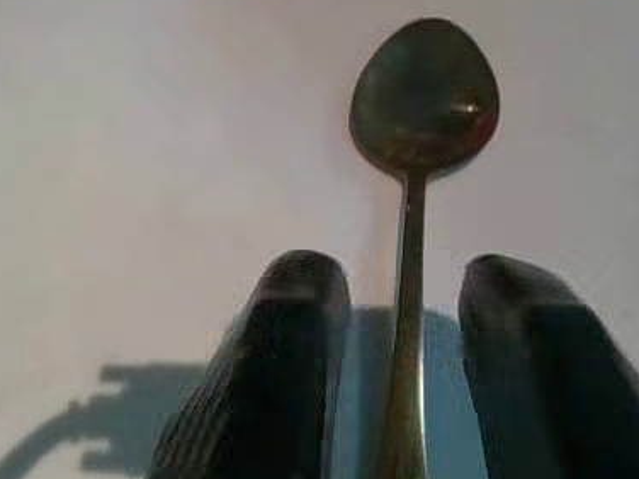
Between the point at (x=425, y=114) and the point at (x=536, y=56), which is nearer the lens?

The point at (x=425, y=114).

In this picture, how far from the camera is the point at (x=123, y=435)?

150 millimetres.

What's the depth of the point at (x=551, y=70) in this frame?

211 millimetres.

please estimate depth for the point at (x=121, y=301)

175 millimetres.

Let me know the depth of the point at (x=437, y=124).

183 millimetres.

What's the z-distance of the point at (x=177, y=148) from the camera?

208 millimetres.

need distance the point at (x=437, y=124) to the point at (x=425, y=114)

5 millimetres.

